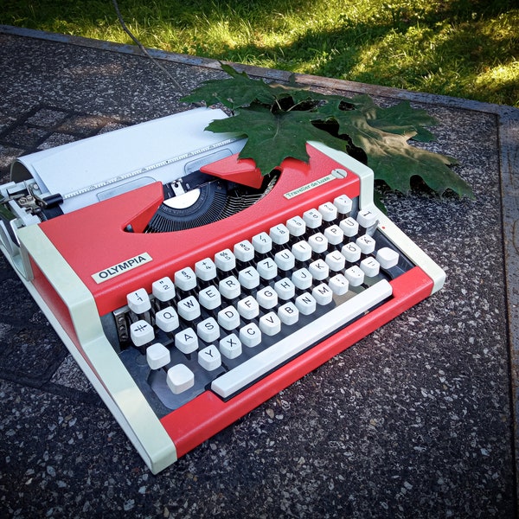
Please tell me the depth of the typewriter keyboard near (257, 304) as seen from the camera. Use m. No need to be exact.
0.63 m
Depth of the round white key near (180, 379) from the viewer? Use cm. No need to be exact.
59 cm
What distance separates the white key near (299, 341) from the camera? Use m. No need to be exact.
0.64 m
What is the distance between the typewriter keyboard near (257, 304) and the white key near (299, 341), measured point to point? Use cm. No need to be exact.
4 cm
